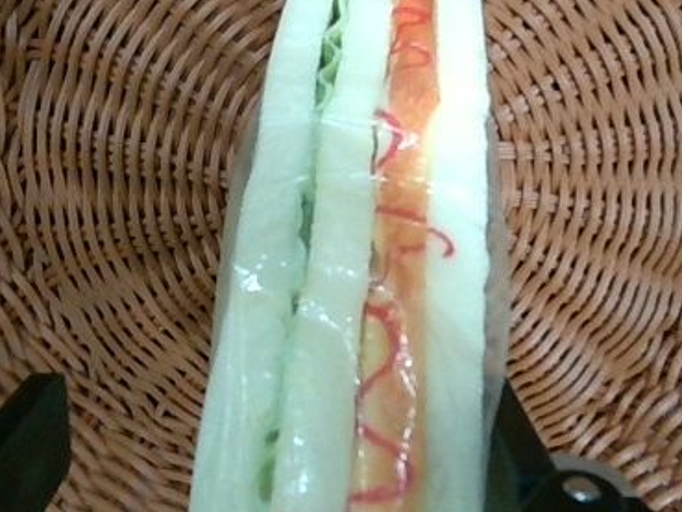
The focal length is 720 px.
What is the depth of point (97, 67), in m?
0.215
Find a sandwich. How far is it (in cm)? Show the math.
Position in the image: (352, 296)
Endpoints: (223, 264), (487, 279)
Size in pixels = √((487 - 223)² + (279 - 264)²) = 264 px
True size ≈ 5.1 cm
Distance from the camera = focal length · true size / size in pixels = 720 · 5.1 / 264 = 13.9 cm
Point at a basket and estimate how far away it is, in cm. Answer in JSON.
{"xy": [12, 169], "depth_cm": 21.8}
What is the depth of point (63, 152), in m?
0.219
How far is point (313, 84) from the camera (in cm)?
15.9
